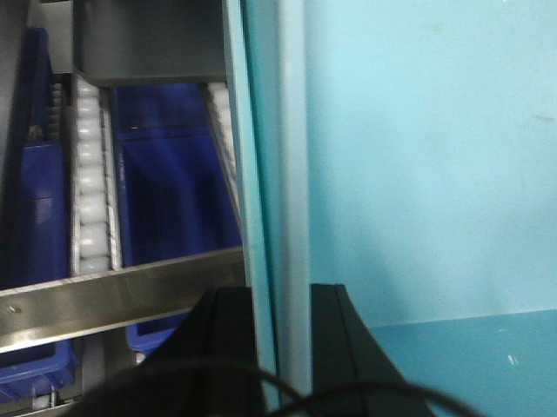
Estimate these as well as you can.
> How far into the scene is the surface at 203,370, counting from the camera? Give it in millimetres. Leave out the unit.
77
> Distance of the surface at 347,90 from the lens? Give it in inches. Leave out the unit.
7.1
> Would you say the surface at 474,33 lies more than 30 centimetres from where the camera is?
no
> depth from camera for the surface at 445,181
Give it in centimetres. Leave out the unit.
19.4
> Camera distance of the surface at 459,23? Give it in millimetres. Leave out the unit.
186
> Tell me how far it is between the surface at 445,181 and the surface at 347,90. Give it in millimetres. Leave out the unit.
61
